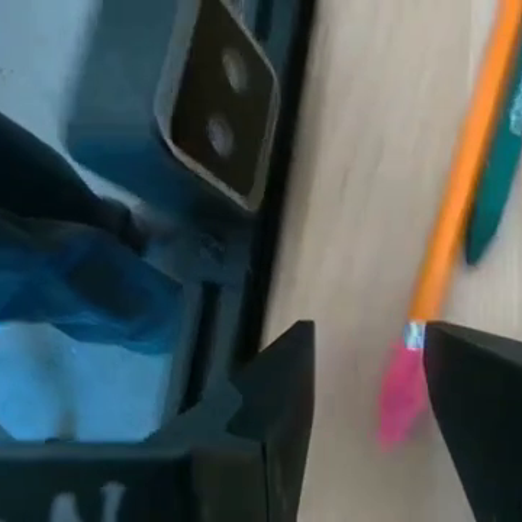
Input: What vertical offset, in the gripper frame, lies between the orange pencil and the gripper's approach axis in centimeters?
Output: Down by 1.8 cm.
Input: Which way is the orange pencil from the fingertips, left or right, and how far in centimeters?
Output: Right by 0.7 cm.
